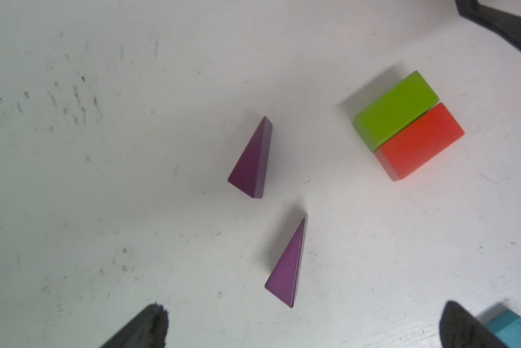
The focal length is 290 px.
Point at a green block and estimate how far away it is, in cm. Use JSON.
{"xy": [410, 99], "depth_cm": 22.3}
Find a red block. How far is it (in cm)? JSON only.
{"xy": [436, 129], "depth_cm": 21.8}
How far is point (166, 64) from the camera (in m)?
0.28
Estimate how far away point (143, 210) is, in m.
0.26
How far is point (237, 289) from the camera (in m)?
0.25
